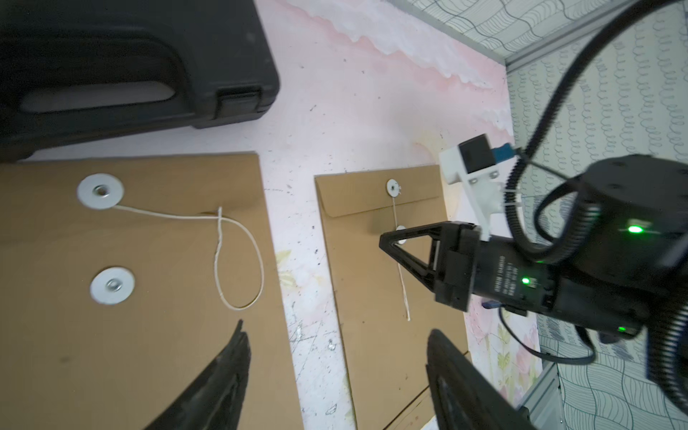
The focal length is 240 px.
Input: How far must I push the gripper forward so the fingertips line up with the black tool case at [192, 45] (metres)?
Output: 0.125 m.
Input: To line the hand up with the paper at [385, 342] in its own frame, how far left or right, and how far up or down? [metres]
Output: 0.059 m to the right and 0.193 m down.
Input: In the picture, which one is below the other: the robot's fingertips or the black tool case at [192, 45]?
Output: The robot's fingertips.
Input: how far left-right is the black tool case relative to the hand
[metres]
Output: 0.097 m to the left.
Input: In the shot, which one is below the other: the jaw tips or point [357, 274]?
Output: The jaw tips.
